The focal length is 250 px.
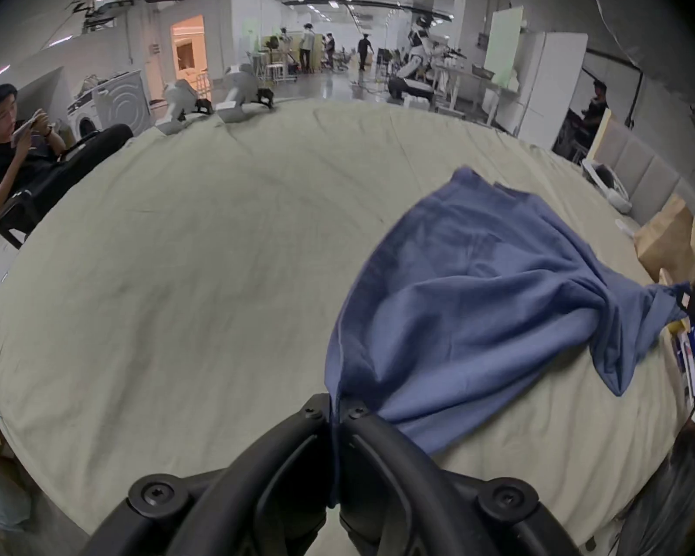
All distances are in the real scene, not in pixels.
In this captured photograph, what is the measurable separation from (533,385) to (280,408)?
0.211 metres

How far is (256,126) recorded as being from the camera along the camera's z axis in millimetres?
509

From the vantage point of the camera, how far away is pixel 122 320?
0.546 feet

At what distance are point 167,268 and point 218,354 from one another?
121 mm

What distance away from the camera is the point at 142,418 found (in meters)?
0.120

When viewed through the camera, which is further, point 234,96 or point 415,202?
point 234,96

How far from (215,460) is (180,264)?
0.186 m

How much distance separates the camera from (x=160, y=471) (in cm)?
10.0

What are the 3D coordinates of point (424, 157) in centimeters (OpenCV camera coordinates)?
(14.7, -22.9, 42.6)

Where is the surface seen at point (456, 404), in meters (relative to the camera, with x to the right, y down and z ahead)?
(0.078, 0.087, 0.149)

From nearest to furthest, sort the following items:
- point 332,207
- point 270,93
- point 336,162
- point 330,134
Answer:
1. point 332,207
2. point 336,162
3. point 330,134
4. point 270,93

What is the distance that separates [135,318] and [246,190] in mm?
215

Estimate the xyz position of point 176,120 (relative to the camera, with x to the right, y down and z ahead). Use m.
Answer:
(-0.513, -0.494, 0.538)

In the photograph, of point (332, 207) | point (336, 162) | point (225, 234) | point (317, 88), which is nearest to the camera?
point (225, 234)

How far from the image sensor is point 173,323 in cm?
17.3

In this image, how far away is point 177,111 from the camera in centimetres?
54.1

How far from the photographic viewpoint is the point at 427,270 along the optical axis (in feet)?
0.761

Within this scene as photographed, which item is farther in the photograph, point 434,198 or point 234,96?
point 234,96

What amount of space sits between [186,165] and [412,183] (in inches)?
15.78

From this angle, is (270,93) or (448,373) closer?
(448,373)

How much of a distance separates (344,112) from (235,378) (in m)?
0.717

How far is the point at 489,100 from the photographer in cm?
326.5

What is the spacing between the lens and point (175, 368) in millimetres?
150
